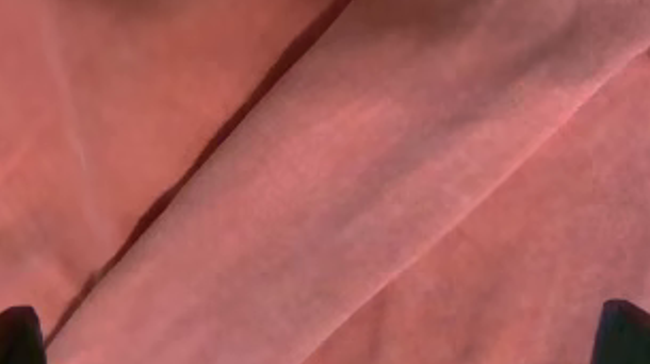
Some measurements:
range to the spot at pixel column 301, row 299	17.7 centimetres.
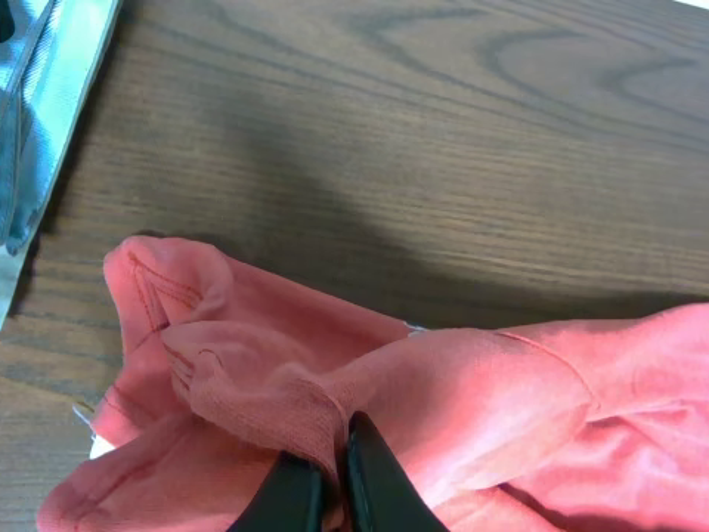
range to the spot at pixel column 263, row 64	29.0 centimetres.
